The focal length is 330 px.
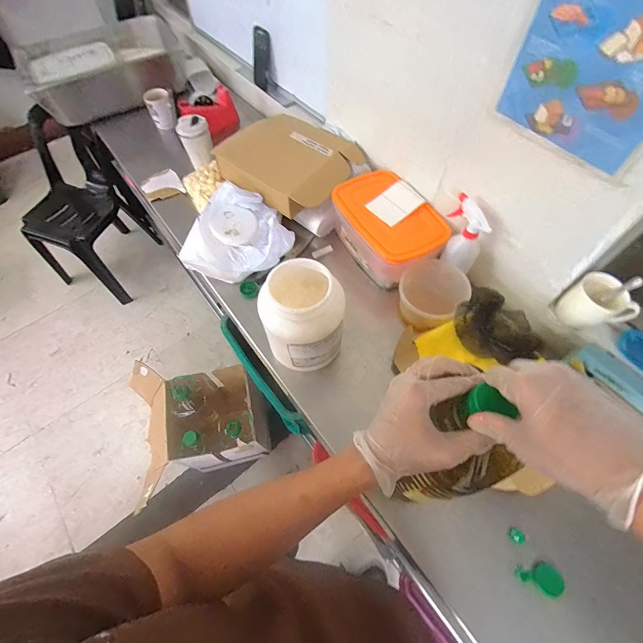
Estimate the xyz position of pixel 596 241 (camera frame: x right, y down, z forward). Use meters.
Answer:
(0.451, -0.132, 0.543)

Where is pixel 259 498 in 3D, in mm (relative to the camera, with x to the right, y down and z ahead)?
(-64, 184, 345)

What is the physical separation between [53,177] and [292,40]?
1.505 m

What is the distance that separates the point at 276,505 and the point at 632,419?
30.4 centimetres

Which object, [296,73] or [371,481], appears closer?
[371,481]

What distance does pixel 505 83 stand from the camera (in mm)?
535

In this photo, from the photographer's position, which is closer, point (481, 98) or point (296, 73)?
point (481, 98)

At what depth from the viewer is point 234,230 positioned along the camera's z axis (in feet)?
2.765

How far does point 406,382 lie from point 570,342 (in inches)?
21.54

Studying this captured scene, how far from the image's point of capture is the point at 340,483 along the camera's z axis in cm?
33.4

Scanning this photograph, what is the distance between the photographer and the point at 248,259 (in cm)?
83.7

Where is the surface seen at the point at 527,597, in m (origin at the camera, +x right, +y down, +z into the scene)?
(0.344, 0.461, 0.554)

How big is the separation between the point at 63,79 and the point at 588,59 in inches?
58.99

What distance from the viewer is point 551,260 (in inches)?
24.69

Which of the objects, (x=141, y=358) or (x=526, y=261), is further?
(x=141, y=358)

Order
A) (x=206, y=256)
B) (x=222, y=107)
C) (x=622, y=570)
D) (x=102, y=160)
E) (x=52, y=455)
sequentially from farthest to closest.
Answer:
(x=102, y=160) > (x=52, y=455) > (x=222, y=107) > (x=206, y=256) > (x=622, y=570)

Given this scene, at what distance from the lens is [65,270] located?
198.3 cm

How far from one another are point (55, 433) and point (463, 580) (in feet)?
6.112

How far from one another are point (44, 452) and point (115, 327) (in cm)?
68.3

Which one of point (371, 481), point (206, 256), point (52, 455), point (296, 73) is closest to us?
point (371, 481)

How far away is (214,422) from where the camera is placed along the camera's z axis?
4.379 ft

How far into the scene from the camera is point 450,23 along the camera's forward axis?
569 millimetres

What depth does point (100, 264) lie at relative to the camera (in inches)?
69.07
